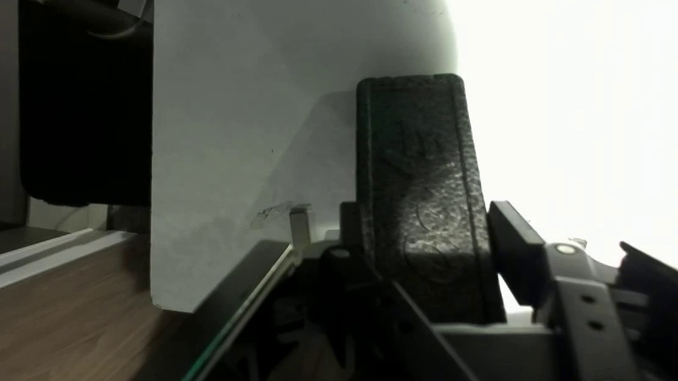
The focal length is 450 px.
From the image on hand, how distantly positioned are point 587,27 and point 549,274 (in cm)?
15.3

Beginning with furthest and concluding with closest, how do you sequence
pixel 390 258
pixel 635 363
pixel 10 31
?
pixel 10 31, pixel 390 258, pixel 635 363

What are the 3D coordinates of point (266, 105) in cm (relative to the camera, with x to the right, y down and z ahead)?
(-4.0, -4.7, 24.8)

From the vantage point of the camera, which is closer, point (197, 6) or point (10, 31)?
point (197, 6)

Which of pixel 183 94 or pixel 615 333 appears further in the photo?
pixel 183 94

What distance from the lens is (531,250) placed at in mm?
130

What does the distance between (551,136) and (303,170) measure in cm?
12.8

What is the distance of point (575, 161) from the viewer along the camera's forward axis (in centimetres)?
21.0

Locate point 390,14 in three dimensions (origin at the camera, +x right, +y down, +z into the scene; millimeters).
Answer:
(27, -91, 228)

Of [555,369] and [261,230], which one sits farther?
[261,230]

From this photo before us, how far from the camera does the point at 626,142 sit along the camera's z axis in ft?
0.674

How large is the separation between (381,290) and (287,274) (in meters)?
0.027

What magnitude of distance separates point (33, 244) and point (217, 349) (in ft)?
3.662

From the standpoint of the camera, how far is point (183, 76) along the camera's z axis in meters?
0.257

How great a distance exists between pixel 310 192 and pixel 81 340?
1.667 ft

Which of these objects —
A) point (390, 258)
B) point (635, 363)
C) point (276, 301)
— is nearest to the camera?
point (635, 363)

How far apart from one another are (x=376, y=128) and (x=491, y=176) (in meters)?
0.069

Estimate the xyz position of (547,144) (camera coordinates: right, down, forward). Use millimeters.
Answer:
(101, -22, 212)

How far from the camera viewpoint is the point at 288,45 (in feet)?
0.793

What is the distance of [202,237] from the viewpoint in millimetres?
264

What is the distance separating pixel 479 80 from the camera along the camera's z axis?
0.218 metres

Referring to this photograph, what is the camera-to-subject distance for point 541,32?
21.2 cm

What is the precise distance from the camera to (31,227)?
1145mm
